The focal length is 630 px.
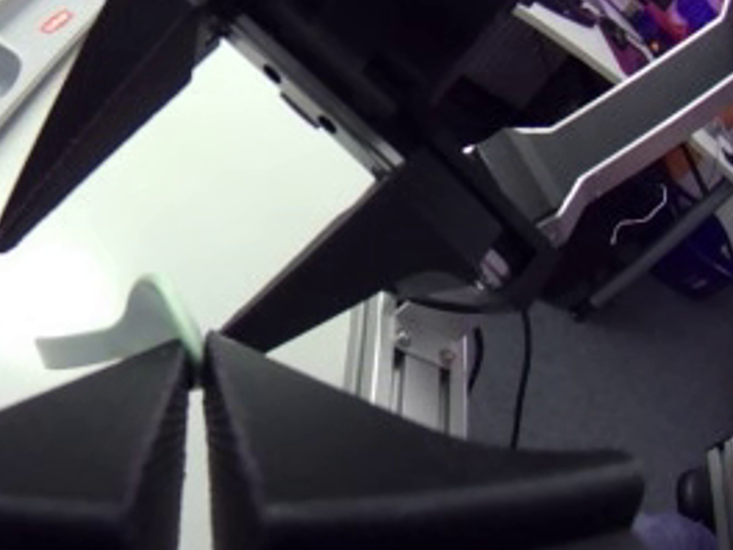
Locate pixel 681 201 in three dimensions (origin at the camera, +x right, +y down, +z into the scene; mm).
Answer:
(1075, -202, 1923)

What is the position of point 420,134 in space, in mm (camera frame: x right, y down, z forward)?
(14, -34, 154)

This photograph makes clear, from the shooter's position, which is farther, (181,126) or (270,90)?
(270,90)

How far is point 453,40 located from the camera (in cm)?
13.7

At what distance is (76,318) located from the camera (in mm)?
347

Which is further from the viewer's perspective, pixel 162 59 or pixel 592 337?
pixel 592 337

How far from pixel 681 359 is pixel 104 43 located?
2.61 metres

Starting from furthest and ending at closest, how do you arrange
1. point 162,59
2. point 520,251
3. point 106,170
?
1. point 106,170
2. point 520,251
3. point 162,59

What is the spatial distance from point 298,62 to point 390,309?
30.3 cm

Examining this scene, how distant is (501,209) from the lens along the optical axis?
0.16m

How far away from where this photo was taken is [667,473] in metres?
1.87

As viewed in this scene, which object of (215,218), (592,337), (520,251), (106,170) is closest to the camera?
(520,251)

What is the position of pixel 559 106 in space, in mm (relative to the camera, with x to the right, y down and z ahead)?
(646, -512, 1932)

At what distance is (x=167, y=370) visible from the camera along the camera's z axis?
0.272ft

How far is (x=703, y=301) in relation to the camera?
9.056 feet

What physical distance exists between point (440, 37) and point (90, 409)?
0.375 ft

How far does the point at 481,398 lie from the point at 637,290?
3.880 feet

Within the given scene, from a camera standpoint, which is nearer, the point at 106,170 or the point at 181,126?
the point at 106,170

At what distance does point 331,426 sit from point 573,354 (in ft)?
6.42

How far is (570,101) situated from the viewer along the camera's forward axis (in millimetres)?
1868

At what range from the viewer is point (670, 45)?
1825 millimetres

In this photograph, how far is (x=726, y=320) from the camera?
9.288 ft

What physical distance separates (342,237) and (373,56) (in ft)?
0.14
